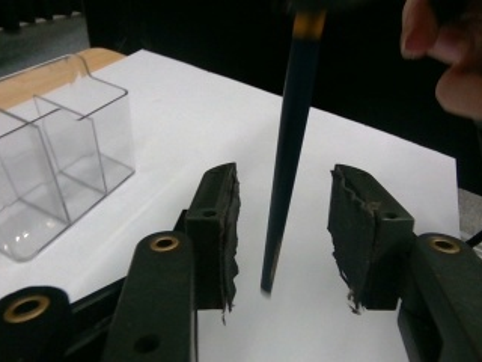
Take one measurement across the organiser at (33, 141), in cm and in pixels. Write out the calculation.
True span: about 11.8 cm
Edges: (10, 76), (62, 229)
Span in the image = sqrt((62 - 10)^2 + (229 - 76)^2) = 162 px
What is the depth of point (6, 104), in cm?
23.5
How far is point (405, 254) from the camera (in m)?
0.08
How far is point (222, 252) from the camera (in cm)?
7.7
